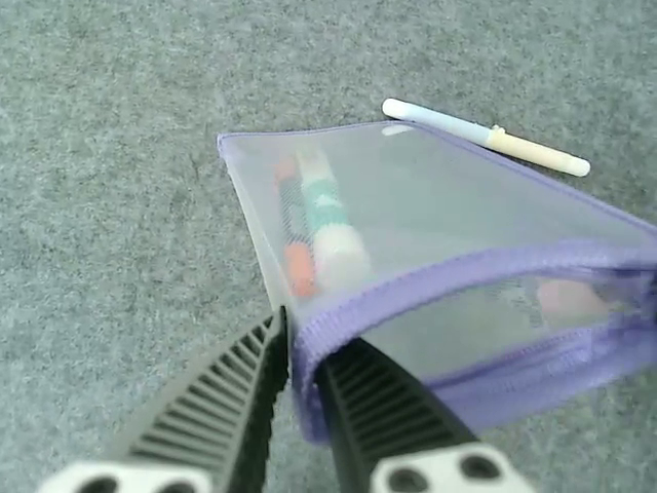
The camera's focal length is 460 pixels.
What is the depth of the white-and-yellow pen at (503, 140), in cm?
30.2
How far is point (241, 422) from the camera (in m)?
0.088
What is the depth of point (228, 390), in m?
0.097
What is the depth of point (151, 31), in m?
0.300
